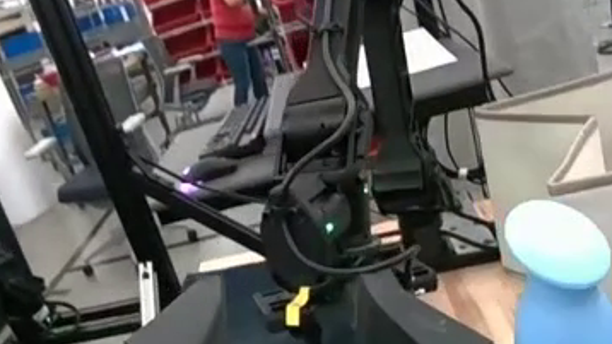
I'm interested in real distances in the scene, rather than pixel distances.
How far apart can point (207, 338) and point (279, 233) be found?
39.3 cm

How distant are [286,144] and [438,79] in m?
0.618

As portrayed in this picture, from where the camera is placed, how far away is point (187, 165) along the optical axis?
1.250 m

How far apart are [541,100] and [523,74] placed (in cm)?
185.0

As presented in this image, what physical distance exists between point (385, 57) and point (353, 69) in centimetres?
13.8

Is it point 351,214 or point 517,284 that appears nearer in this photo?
point 351,214

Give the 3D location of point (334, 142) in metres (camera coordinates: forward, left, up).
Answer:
(0.495, -0.023, 0.025)

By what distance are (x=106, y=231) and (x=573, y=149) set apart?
3773 millimetres

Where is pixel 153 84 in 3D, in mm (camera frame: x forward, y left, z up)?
(5256, 1497, 848)

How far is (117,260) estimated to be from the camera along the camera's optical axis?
10.984 feet

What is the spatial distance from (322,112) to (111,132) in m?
0.310

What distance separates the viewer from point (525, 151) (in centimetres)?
60.7

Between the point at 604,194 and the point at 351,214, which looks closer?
the point at 604,194

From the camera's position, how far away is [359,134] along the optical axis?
503mm

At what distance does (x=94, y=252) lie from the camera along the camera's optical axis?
11.573 ft

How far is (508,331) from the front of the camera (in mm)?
610

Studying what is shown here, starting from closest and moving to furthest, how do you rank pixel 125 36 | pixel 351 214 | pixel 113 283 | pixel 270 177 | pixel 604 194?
pixel 604 194, pixel 351 214, pixel 270 177, pixel 113 283, pixel 125 36

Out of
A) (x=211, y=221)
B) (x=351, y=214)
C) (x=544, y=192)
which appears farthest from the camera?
(x=211, y=221)

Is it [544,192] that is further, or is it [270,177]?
[270,177]

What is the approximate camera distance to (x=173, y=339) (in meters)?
0.072

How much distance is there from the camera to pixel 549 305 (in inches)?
12.17

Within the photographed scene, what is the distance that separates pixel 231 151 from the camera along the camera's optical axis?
1.234 metres

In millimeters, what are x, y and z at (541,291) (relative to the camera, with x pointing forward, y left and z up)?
(311, -126, -65)
